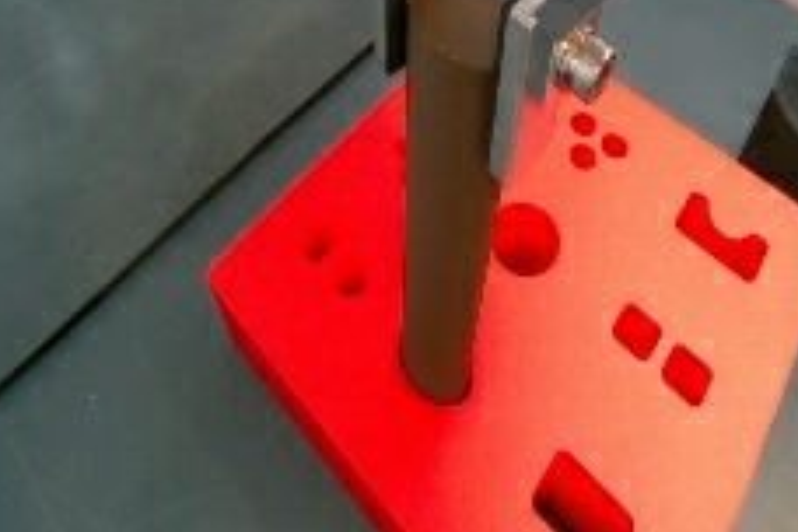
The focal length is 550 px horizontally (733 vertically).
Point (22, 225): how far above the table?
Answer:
4.5 centimetres.
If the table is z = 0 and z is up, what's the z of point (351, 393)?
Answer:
4.8 centimetres.
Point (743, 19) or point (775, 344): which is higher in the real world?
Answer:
Point (775, 344).
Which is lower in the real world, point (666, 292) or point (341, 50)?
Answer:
Point (341, 50).
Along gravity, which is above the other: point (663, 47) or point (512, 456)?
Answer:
Point (512, 456).
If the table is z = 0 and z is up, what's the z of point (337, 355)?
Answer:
4.9 centimetres.
